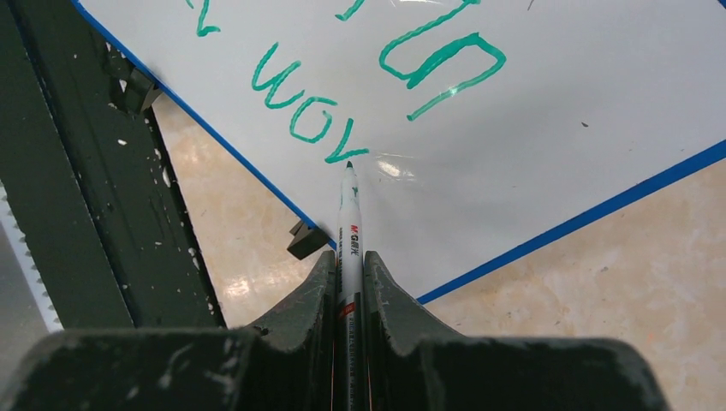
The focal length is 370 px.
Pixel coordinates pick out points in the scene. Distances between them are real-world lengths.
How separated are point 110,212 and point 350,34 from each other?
0.23m

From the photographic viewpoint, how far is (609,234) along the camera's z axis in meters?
0.29

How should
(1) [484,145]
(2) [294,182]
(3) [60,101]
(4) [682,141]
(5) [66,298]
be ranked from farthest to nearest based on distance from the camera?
(5) [66,298]
(3) [60,101]
(2) [294,182]
(1) [484,145]
(4) [682,141]

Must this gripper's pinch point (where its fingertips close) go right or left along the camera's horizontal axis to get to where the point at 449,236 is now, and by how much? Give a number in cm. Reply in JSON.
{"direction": "right", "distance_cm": 5.0}

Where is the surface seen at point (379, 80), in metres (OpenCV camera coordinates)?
(0.007, -0.057, 0.167)

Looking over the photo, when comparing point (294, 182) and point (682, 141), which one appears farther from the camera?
point (294, 182)

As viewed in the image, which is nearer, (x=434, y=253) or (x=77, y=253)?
(x=434, y=253)

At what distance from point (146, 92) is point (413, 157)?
0.17 m

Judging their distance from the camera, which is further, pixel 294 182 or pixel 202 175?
pixel 202 175

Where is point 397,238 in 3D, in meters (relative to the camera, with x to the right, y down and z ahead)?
(0.020, 0.018, 0.216)

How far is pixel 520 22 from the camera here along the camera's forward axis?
0.13 meters

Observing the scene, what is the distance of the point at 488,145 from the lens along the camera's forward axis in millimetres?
157

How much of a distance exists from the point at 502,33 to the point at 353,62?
0.214 ft

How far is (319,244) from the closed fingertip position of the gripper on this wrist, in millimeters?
96

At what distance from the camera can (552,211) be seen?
0.527ft

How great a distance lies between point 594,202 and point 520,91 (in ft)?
0.18

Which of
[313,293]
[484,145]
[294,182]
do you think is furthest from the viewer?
[294,182]

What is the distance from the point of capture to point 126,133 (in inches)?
10.46

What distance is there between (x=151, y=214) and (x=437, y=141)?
22.4 cm

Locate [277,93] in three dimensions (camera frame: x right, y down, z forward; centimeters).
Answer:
(-4.6, -6.1, 19.8)

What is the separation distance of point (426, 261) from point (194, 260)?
179 millimetres

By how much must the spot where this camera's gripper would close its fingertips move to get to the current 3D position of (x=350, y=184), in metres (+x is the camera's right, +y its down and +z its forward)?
(-0.002, -0.031, 0.016)

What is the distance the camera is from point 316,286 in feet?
0.33

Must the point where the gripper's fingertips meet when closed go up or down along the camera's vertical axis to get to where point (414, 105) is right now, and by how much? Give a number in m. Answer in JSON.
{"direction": "up", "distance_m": 0.066}

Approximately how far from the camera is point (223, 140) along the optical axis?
239 mm

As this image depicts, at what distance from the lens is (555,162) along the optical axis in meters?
0.15

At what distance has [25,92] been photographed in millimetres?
255
